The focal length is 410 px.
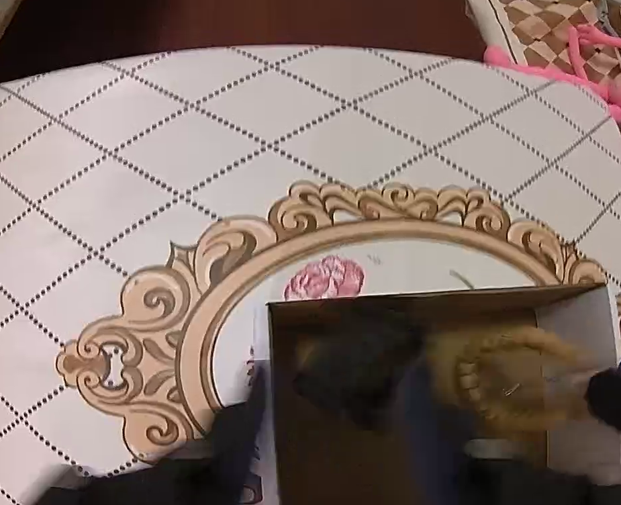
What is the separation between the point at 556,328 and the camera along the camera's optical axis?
0.212m

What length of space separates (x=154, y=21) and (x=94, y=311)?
890 mm

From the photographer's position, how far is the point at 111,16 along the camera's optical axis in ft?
2.715

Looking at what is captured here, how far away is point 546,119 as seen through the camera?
0.288m

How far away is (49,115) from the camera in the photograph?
0.815 feet

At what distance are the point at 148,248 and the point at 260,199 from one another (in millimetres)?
73

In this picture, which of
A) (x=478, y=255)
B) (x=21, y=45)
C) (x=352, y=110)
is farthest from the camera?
(x=21, y=45)

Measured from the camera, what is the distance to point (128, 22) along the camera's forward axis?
0.825 m

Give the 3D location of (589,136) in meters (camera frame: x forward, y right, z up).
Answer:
(0.291, 0.242, 0.104)

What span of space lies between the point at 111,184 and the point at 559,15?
0.834 metres

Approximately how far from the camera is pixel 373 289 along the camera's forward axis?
0.772 ft

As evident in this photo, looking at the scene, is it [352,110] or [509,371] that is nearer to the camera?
[509,371]

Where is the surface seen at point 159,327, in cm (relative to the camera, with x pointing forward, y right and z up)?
(21.8, -8.5, -4.1)

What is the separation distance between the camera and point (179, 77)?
265mm

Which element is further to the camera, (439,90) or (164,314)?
(439,90)

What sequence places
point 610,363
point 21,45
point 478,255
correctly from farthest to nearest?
point 21,45 → point 478,255 → point 610,363

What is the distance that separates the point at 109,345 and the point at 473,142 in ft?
0.897

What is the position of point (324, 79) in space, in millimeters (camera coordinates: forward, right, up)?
(274, 9, 122)

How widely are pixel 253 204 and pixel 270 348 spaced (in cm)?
11.1

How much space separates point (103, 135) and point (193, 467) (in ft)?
0.788

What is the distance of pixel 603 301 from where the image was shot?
175 mm

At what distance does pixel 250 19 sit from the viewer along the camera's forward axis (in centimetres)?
85.3

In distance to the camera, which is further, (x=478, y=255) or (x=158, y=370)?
(x=478, y=255)
